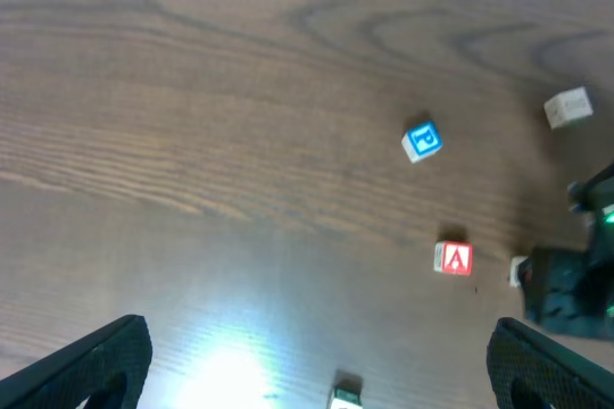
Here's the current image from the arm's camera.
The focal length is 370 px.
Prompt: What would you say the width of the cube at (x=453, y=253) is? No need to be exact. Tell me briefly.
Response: To grasp the cube at (x=453, y=253), the gripper must open about 0.04 metres.

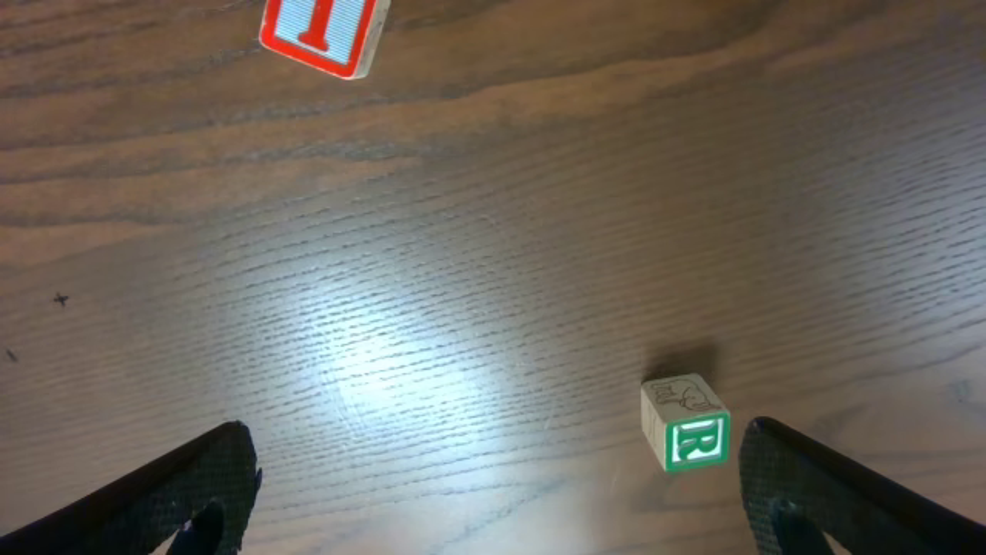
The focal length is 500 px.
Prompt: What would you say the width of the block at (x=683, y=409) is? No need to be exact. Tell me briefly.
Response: To grasp the block at (x=683, y=409), the gripper must open about 0.04 metres.

